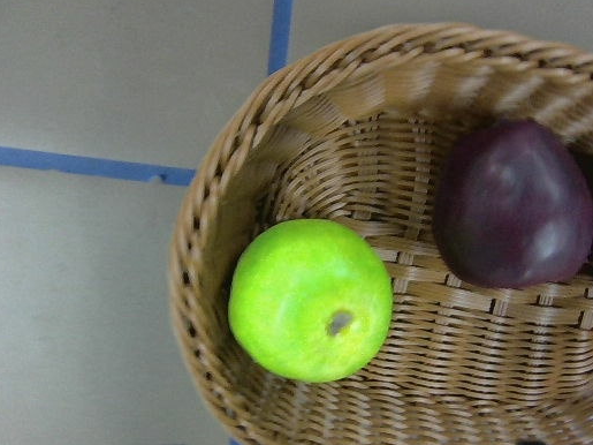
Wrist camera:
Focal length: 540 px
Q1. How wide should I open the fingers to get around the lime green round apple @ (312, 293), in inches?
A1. 3.1 in

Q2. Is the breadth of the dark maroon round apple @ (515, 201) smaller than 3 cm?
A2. no

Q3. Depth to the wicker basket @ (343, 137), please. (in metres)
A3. 0.293 m

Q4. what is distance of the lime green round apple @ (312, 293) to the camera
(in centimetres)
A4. 24.7 cm

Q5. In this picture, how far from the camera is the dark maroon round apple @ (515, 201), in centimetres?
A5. 24.7 cm

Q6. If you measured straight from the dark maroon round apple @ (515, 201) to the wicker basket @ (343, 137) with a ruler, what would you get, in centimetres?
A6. 9.7 cm

